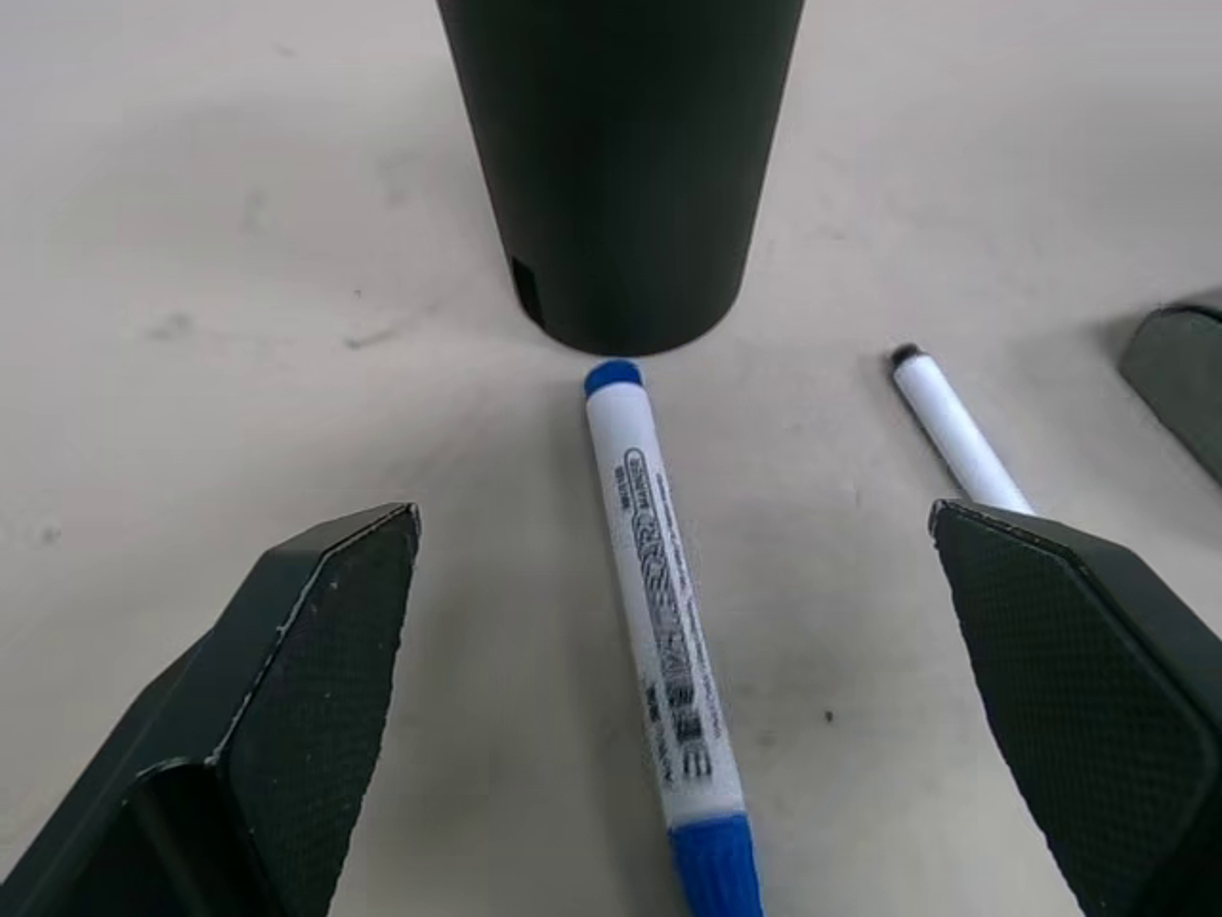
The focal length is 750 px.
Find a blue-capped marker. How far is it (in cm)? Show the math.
Position in the image: (659, 640)
Opposite edges: (631, 651), (703, 635)
Size in pixels = √((703 − 631)² + (651 − 635)²) = 74 px
Actual size ≈ 1.2 cm
Distance from the camera = focal length × actual size ÷ size in pixels = 750 × 1.2 ÷ 74 = 12.2 cm
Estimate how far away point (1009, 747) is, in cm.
8.3
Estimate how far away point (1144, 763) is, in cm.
6.2
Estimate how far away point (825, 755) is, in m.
0.118
